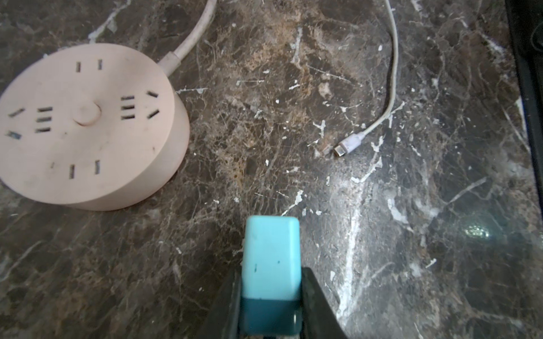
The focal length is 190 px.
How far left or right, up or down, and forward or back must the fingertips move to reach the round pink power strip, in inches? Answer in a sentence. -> Relative to the gripper's fingertips, the round pink power strip is positioned 4.0 in left, 2.4 in up and 2.0 in forward.
